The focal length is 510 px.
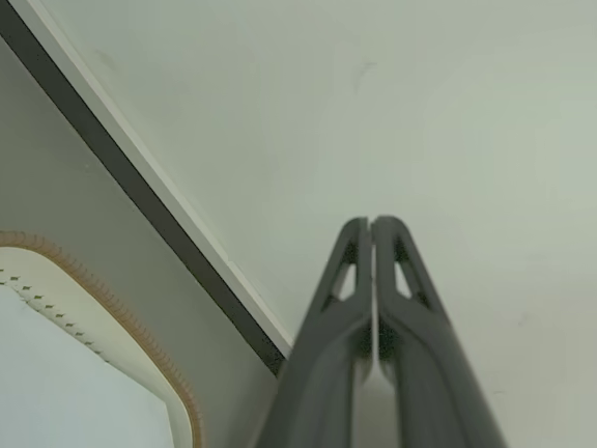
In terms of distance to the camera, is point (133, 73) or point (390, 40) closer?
point (390, 40)

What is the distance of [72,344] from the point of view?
0.482 m

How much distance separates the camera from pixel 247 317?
828 millimetres

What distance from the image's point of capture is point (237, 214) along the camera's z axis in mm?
711

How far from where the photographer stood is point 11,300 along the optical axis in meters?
0.460

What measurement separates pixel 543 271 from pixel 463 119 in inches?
9.99

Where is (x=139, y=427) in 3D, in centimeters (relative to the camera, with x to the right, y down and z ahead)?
(-14.6, 19.0, 50.3)

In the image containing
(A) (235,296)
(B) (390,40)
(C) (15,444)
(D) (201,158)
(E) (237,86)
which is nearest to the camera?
(C) (15,444)

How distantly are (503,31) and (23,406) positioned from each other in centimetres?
55.5

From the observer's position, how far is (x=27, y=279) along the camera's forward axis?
1.467 ft

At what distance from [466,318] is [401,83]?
0.378 meters

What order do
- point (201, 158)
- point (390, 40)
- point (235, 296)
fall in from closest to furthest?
point (390, 40), point (201, 158), point (235, 296)

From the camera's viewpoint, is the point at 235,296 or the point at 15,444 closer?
the point at 15,444

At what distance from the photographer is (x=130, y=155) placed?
67.5 centimetres

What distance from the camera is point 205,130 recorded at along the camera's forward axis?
639mm

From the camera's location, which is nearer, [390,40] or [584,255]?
[390,40]

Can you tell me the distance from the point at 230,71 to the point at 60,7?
201mm

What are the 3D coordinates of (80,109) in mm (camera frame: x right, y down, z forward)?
(-270, -144, 658)

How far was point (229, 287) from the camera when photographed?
795 millimetres

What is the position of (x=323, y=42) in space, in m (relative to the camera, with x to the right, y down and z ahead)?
(0.028, -0.196, 0.535)

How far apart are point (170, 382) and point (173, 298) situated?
0.814ft

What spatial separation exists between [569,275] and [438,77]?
33.6 cm

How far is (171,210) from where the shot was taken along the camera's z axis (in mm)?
714
